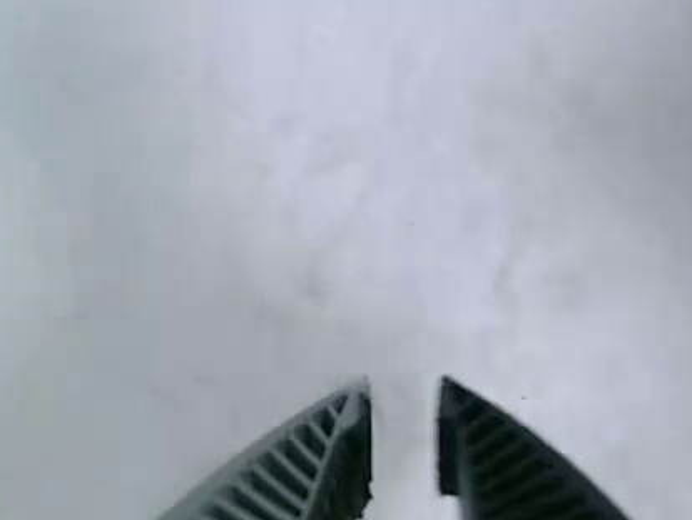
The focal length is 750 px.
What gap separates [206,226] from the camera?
0.589ft

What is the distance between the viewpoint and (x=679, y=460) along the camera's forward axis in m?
0.146

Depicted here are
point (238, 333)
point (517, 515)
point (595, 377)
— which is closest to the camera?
point (517, 515)

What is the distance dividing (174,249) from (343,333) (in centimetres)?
4.5

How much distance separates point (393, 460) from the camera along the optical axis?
16.1 cm

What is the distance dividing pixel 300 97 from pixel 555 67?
0.059 meters

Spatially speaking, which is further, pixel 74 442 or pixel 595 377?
pixel 74 442

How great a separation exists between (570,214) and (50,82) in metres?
0.131

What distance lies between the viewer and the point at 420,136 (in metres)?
0.169

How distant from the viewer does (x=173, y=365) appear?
0.579 feet

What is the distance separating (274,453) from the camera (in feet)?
0.361

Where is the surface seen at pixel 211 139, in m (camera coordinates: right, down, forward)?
(-0.032, -0.028, 0.182)

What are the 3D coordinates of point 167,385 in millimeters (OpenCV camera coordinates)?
(-40, 29, 176)

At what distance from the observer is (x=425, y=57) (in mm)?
172

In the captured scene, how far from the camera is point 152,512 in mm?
173

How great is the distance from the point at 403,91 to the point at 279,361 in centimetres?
6.7

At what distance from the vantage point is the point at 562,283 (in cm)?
15.7

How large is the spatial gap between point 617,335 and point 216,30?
0.385ft

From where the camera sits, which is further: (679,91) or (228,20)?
(228,20)

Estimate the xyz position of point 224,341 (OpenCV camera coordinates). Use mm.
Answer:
(-27, 19, 174)

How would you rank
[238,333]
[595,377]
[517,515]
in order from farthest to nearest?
[238,333] > [595,377] > [517,515]

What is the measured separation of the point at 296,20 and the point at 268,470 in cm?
11.3
